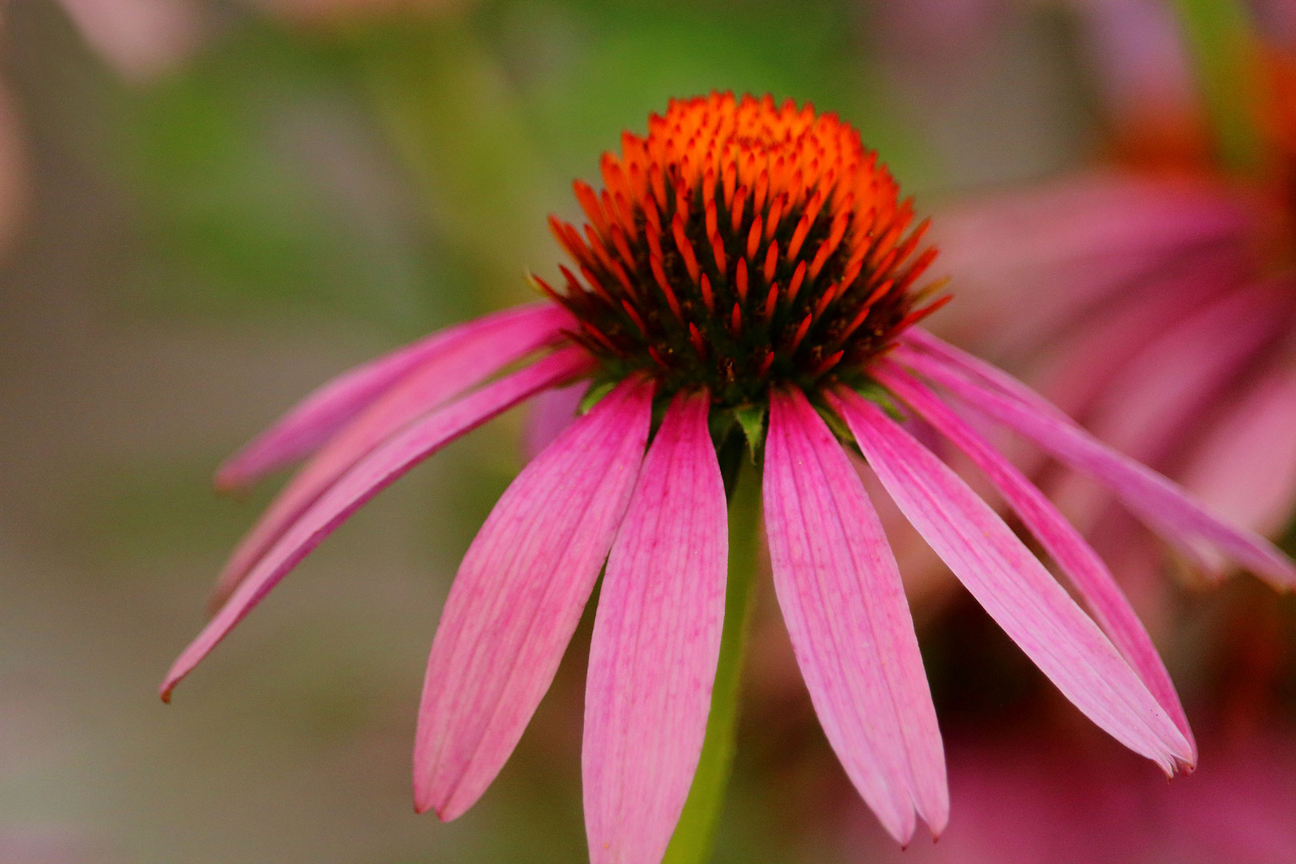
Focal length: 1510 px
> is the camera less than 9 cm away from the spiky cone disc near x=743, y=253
No
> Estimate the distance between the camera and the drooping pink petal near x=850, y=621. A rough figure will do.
11 cm
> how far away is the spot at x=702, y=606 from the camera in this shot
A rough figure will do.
11 cm
